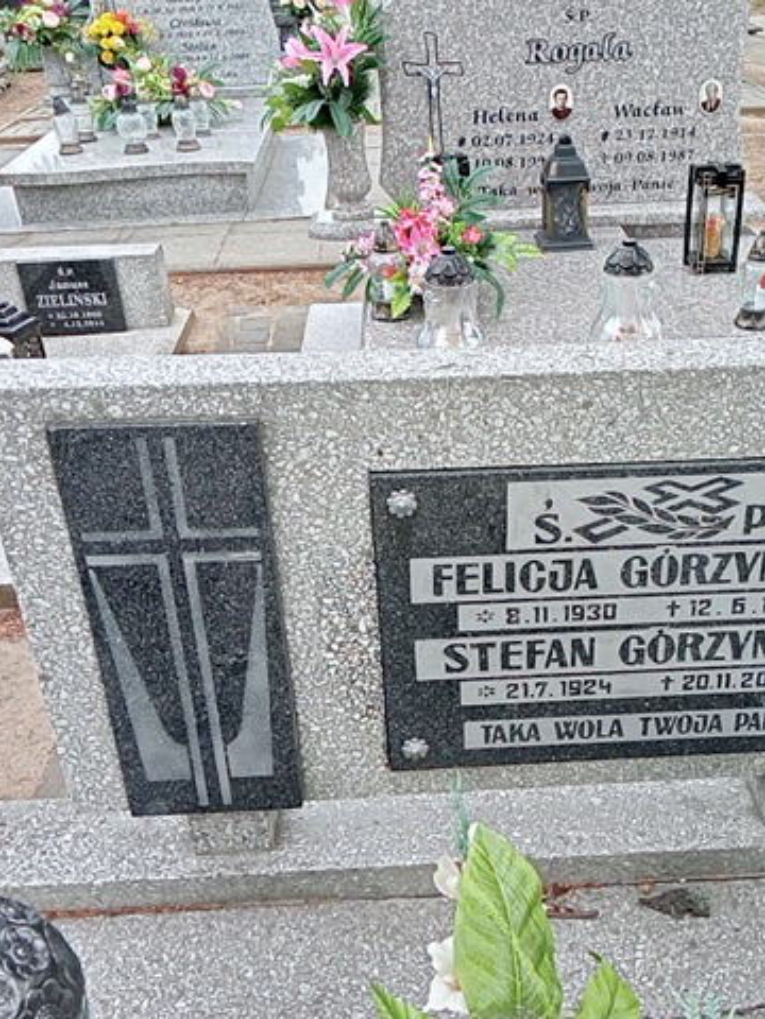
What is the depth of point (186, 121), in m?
4.156
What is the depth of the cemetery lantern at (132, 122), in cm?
409.4
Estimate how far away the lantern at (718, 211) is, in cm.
321.7
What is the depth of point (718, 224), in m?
3.164
